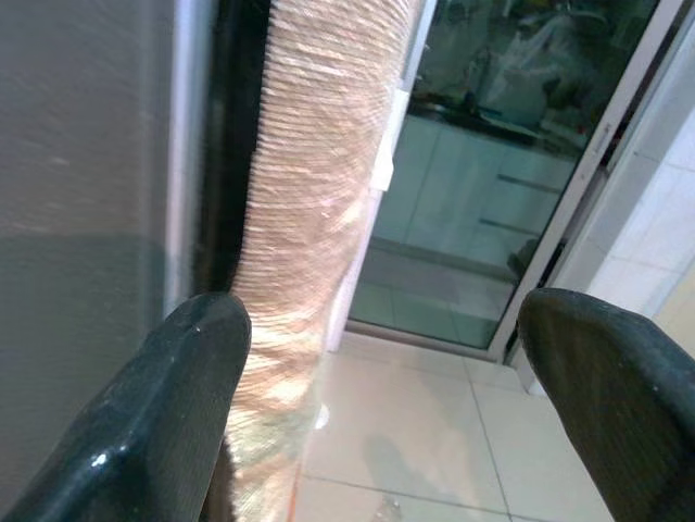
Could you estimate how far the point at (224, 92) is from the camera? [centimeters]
10.2
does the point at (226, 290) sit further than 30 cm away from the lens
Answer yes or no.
no
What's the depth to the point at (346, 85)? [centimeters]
11.0
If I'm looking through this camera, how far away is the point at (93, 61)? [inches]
4.1
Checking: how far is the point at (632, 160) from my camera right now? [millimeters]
1157
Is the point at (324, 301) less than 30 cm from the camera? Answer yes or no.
yes
